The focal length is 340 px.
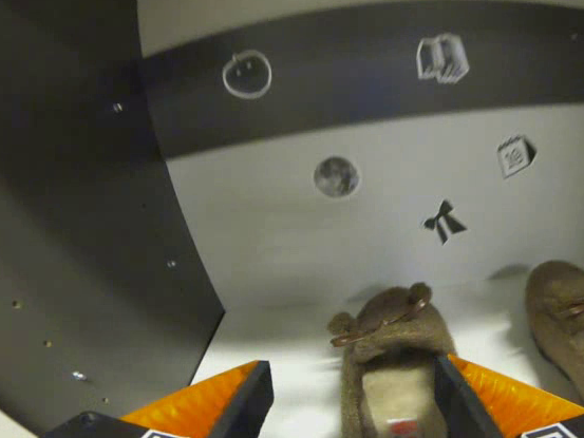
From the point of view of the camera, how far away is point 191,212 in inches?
12.80

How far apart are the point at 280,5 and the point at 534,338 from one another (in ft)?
1.279

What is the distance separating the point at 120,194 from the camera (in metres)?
0.243

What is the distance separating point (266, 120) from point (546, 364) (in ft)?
1.083

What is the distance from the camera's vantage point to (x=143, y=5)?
0.235m

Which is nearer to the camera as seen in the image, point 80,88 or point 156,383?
point 80,88

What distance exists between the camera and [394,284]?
1.084ft

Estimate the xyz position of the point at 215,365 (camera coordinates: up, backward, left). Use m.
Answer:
(-0.161, -0.297, 0.079)

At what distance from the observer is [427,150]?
263mm

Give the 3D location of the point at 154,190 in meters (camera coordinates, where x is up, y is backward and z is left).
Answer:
(0.028, -0.289, 0.126)

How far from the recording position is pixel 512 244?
0.290 meters

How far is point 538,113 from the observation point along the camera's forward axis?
0.747ft

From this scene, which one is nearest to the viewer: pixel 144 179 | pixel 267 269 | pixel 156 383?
pixel 156 383

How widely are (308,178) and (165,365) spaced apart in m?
0.224

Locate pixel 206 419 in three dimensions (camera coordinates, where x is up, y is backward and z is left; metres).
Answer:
(-0.079, -0.096, 0.033)

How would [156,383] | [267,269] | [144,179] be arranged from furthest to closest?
1. [267,269]
2. [144,179]
3. [156,383]

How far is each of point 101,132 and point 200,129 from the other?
3.56 inches

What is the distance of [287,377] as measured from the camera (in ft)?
0.875

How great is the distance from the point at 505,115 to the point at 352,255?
0.207m

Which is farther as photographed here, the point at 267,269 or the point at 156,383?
the point at 267,269

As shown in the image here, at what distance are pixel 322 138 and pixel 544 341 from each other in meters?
0.263

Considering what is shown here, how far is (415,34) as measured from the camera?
8.64 inches

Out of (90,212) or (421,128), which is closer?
(90,212)
